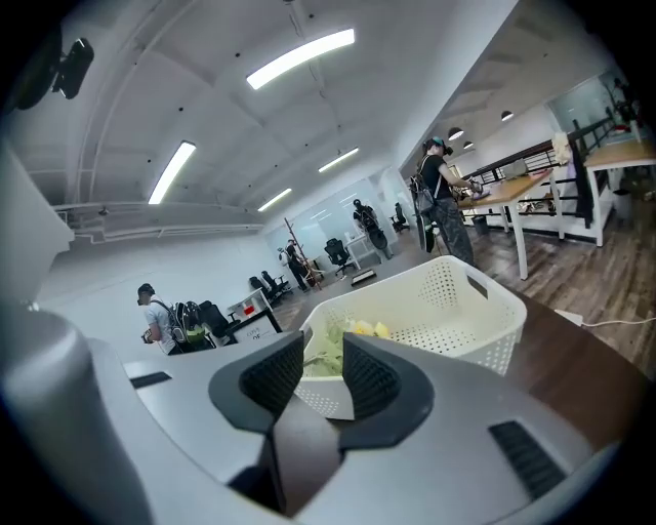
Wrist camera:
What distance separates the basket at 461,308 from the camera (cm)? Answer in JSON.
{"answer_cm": 26.7}

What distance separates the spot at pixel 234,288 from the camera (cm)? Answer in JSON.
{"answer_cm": 381.7}

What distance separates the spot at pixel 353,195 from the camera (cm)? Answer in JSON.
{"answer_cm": 475.8}

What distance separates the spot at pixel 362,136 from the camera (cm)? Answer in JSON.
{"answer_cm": 415.7}

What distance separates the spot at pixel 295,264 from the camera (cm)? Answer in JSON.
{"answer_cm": 489.8}

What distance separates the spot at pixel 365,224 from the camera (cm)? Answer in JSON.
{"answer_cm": 333.2}

